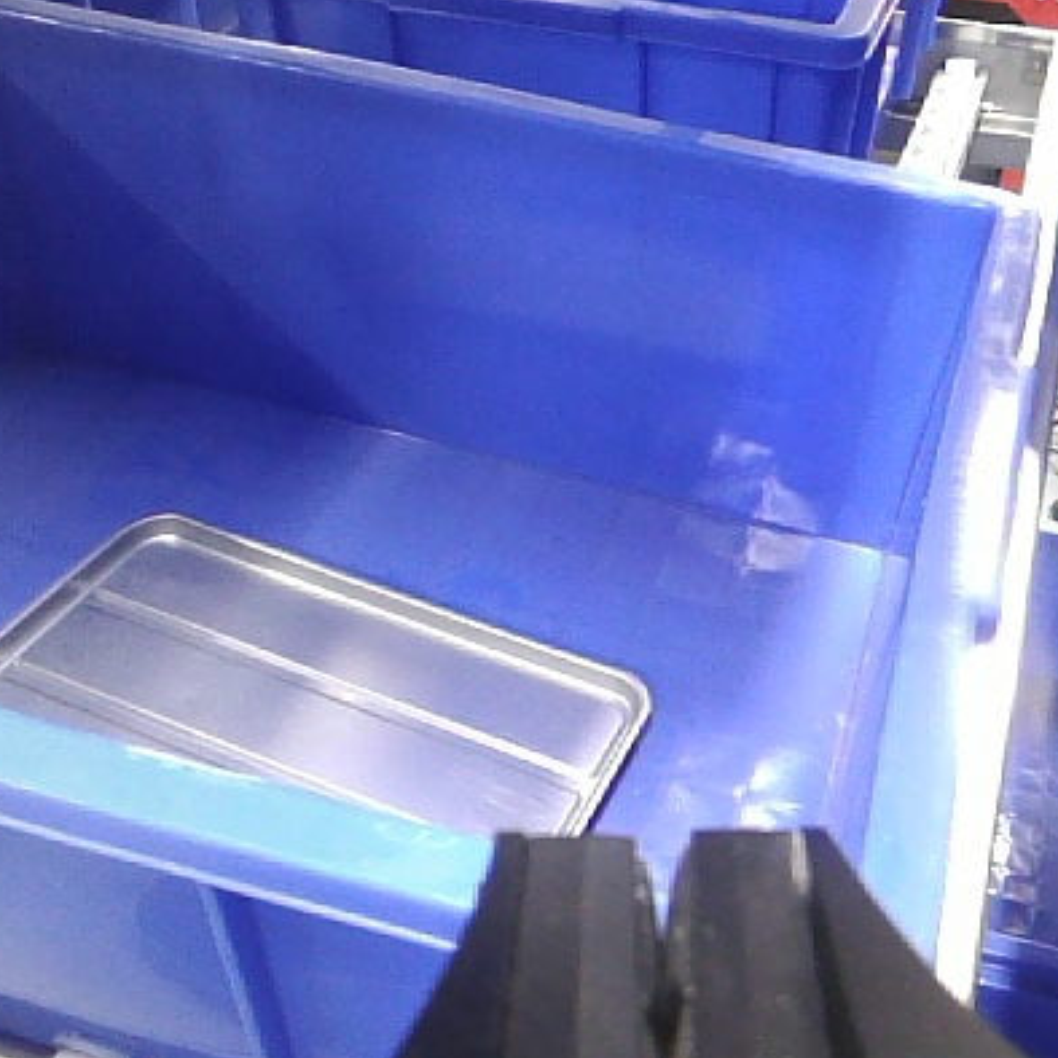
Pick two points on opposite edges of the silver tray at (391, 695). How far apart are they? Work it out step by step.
Physical span ≈ 24.2 cm
Endpoints: (44, 598), (620, 760)
Apparent span = sqrt((620 - 44)^2 + (760 - 598)^2) = 598 px
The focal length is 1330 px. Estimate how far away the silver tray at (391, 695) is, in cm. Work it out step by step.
Distance from the camera = focal length * physical span / apparent span = 1330 * 24.2 / 598 = 53.8 cm
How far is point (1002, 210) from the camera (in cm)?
47.2
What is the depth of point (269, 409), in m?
0.64
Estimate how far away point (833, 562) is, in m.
0.58
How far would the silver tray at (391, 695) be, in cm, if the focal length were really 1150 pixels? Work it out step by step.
Distance from the camera = focal length * physical span / apparent span = 1150 * 24.2 / 598 = 46.5 cm
